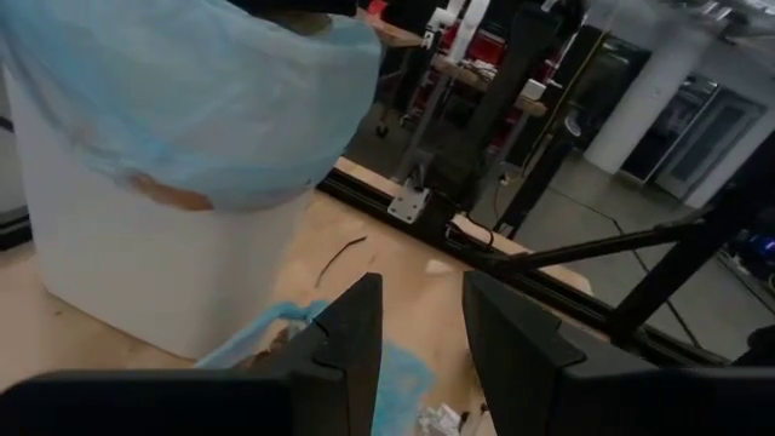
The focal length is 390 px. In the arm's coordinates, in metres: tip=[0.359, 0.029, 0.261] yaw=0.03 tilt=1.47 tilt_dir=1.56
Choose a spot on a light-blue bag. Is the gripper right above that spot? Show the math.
Light-blue bag: at (206, 101)
Going straight down, the gripper lands: below the picture
Offset right in the picture ~ -0.114 m
Offset up in the picture ~ 0.129 m
Picture right, in the arm's axes = (cos(yaw), sin(yaw)) = (cos(0.03), sin(0.03)) = (1.000, 0.030)
Picture up, in the arm's axes = (-sin(yaw), cos(yaw)) = (-0.030, 1.000)
Move = offset right * picture right + offset up * picture up = -0.114 * (1.000, 0.030) + 0.129 * (-0.030, 1.000) = (-0.118, 0.126) m
Goal = tip + move = (0.359, 0.029) + (-0.118, 0.126) = (0.241, 0.155) m
Length of the move = sqrt((-0.118)**2 + 0.126**2) = 0.173 m
Lined up (within 0.02 m)? 0.173 >= 0.02, so no
